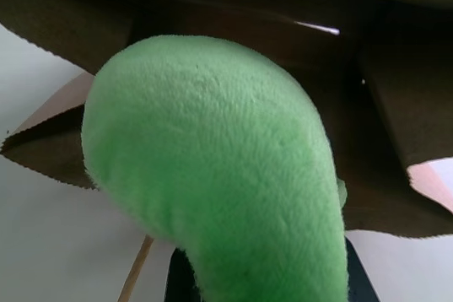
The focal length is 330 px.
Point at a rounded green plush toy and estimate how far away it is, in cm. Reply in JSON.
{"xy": [204, 140], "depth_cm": 5.8}
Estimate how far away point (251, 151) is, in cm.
5.7
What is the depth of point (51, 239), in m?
0.159
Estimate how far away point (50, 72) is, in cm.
20.9
